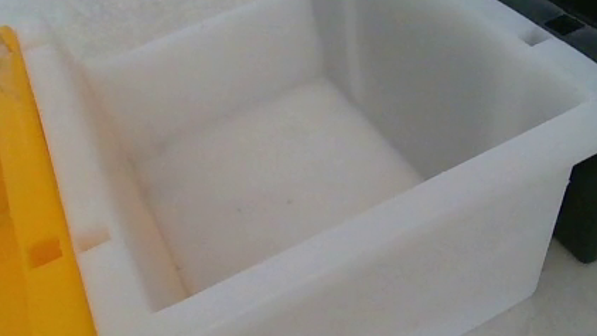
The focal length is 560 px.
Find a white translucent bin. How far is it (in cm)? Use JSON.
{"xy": [311, 183], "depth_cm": 22.2}
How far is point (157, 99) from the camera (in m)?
0.233
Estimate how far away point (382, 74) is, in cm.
21.1
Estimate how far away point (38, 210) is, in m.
0.120
